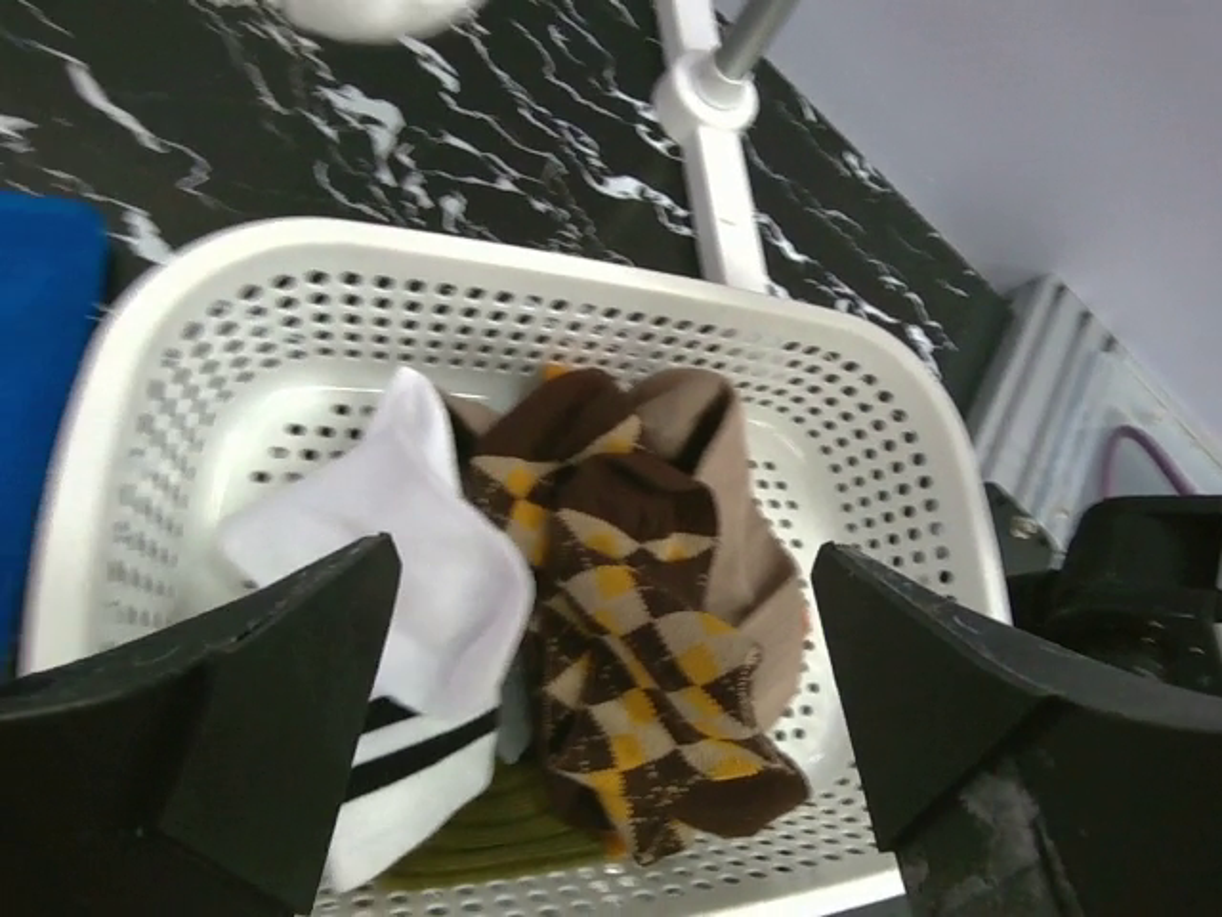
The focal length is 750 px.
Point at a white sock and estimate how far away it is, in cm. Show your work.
Pixel: (464, 581)
Opposite edges: (325, 466), (505, 674)
Span in the image = sqrt((505 - 325)^2 + (674 - 466)^2) = 275 px
Actual span ≈ 10.0 cm
Depth = focal length * actual span / span in the image = 750 * 10.0 / 275 = 27.3 cm
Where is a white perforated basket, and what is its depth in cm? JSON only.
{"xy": [239, 367], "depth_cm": 28.4}
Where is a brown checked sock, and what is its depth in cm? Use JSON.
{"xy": [690, 409], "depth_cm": 30.4}
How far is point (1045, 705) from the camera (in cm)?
7.9
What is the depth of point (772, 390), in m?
0.39
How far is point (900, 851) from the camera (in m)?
0.11
